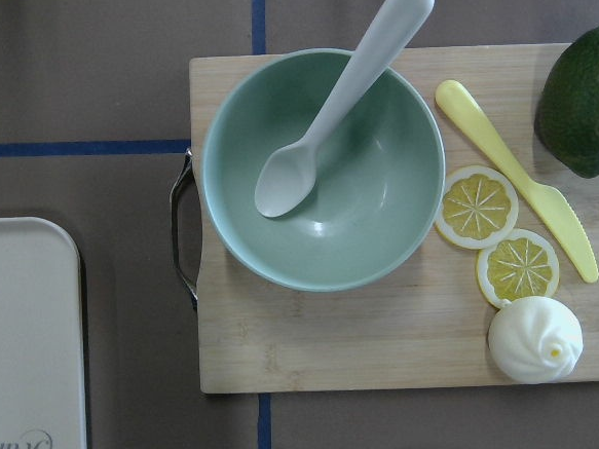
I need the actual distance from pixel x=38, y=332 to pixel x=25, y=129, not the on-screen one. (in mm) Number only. 151
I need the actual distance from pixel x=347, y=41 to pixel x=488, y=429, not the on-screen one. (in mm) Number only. 304
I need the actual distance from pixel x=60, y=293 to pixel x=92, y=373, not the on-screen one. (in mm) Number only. 65
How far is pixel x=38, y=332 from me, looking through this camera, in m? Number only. 0.354
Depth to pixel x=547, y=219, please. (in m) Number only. 0.340
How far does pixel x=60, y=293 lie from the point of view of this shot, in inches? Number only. 13.9
